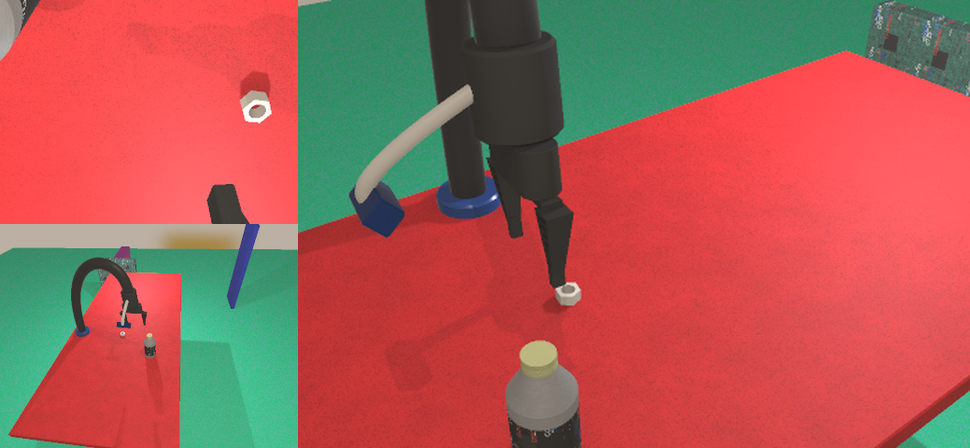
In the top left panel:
Q1. Seen from the camera, which is farther off, point column 40, row 101 or point column 10, row 8?
A1. Point column 40, row 101

Q2. I need to know: is point column 30, row 208 nearer the camera than the nut at pixel column 258, row 111 is?
A2. No

Q3. How far does the camera sit from point column 86, row 135?
A3. About 0.35 m

Q4. What is the distance between the camera and point column 278, row 148?
A4. About 0.36 m

Q5. How far is point column 30, row 208 from the nut at pixel column 258, row 111?
A5. About 0.32 m

Q6. How far does point column 40, row 166 lie from the point of view of this shot?
A6. About 0.38 m

Q7. How far apart, point to point, are point column 86, row 135 and point column 40, row 101?
A7. About 0.06 m

Q8. How far does point column 127, row 198 lie from the point of view of this shot?
A8. About 0.42 m

